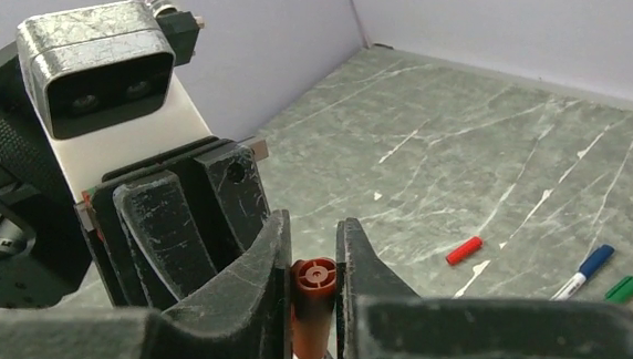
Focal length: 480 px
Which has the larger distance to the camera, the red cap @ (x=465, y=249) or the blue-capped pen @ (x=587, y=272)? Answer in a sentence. When the red cap @ (x=465, y=249) and the blue-capped pen @ (x=587, y=272) are compared by camera distance, the farther is the red cap.
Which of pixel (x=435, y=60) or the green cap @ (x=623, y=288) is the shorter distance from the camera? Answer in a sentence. Of pixel (x=435, y=60) and the green cap @ (x=623, y=288), nearest the camera position is the green cap @ (x=623, y=288).
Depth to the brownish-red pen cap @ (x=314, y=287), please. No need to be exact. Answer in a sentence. From the lens, the brownish-red pen cap @ (x=314, y=287) is about 12 cm away.
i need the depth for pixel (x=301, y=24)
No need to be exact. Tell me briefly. The range from the camera to pixel (x=301, y=24) is 88 cm.
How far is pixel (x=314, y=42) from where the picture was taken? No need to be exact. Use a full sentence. The distance from the camera to pixel (x=314, y=42) comes out to 91 cm.
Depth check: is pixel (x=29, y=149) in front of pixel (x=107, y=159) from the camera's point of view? no
